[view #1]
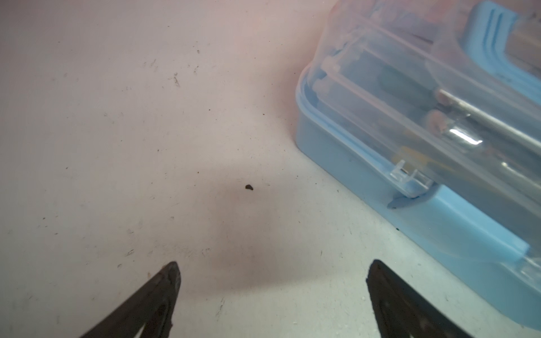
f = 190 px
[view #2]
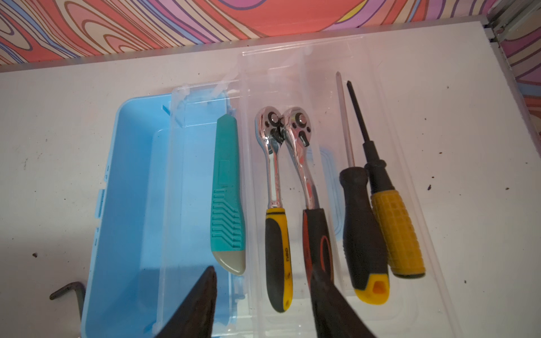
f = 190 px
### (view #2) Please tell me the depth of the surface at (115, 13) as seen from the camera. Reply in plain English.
That's 35.1 cm.

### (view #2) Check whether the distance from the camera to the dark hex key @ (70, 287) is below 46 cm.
Yes.

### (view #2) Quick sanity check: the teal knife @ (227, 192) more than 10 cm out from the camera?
Yes.

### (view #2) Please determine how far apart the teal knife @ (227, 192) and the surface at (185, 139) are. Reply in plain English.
Roughly 16.9 cm in a straight line.

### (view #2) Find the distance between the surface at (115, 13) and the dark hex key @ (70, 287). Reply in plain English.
Roughly 43.6 cm.

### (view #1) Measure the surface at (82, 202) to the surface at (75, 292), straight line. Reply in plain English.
About 7.4 cm.

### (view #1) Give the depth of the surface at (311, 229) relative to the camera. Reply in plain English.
Approximately 18.0 cm.

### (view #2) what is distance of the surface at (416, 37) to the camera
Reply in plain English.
It's about 32.2 cm away.

